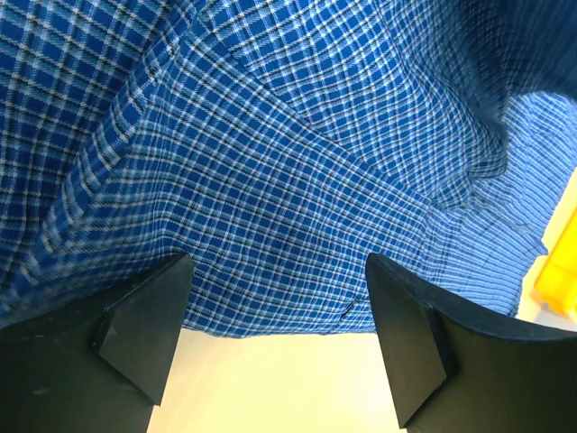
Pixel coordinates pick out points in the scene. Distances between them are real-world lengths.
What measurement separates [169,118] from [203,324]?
0.08 m

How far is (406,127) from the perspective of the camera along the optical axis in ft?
0.57

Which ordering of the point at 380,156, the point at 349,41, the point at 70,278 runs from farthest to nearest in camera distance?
1. the point at 380,156
2. the point at 349,41
3. the point at 70,278

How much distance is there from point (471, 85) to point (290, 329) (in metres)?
0.18

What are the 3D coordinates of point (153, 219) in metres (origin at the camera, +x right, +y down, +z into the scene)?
(-0.048, -0.001, 0.122)

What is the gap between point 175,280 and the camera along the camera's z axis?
13.4cm

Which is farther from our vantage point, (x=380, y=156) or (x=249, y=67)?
(x=380, y=156)

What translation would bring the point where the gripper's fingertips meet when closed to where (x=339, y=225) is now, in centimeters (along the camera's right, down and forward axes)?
(3.0, -1.4, 3.0)

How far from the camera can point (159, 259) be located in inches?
5.21

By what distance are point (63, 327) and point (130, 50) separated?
0.07 meters

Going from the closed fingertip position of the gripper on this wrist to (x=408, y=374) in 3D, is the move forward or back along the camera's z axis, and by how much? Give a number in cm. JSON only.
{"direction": "back", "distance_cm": 4.8}

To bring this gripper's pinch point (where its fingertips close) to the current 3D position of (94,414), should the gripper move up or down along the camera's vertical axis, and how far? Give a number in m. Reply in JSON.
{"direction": "down", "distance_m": 0.029}

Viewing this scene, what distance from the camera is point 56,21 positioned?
86mm

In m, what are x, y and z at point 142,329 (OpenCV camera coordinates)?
(-0.045, 0.033, 0.106)

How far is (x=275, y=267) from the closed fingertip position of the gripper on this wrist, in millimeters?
12

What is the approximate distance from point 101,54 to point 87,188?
37 millimetres

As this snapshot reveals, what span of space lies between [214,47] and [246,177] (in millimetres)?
47

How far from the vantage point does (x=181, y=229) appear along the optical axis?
5.20 inches

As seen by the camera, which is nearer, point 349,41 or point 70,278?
point 70,278

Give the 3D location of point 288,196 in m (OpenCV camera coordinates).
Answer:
(-0.001, -0.011, 0.153)

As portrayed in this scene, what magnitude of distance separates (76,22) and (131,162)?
1.48 inches

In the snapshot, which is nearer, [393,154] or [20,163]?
[20,163]

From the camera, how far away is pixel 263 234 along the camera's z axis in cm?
15.3

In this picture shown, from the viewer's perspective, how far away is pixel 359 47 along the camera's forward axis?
14.2cm

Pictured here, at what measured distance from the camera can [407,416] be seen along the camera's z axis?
0.10 metres

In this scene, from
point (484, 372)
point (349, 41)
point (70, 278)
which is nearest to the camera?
point (484, 372)

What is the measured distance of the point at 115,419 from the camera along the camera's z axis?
91 mm
